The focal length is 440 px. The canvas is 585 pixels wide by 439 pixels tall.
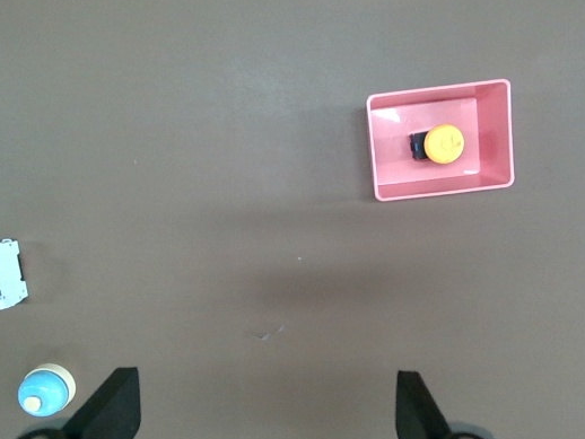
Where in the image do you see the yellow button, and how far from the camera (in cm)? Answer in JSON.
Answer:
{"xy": [444, 145], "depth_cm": 42.8}

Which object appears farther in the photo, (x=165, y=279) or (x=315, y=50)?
(x=165, y=279)

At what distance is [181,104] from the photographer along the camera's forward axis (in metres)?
0.51

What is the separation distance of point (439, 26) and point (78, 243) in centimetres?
50.1

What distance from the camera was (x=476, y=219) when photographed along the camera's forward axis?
521 millimetres

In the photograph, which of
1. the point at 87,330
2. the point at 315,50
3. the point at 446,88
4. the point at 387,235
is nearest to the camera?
the point at 446,88

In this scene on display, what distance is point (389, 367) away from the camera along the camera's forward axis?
1.827 ft

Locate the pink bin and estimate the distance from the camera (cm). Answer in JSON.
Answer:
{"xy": [439, 186], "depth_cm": 47.7}

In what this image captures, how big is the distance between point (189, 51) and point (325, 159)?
200 millimetres

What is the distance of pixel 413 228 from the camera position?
52.6 cm

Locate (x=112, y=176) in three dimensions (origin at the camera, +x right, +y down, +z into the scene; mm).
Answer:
(-217, -52, 530)

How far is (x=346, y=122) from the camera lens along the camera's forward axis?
509 mm

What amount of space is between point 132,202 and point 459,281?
0.41m

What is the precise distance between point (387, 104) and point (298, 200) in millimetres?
150

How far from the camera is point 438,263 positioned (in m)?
0.53

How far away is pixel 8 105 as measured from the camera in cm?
52.1

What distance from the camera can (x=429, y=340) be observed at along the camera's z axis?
549 mm

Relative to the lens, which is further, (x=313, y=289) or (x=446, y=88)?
(x=313, y=289)

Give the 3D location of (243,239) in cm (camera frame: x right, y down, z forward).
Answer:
(-6.0, 2.5, 53.7)
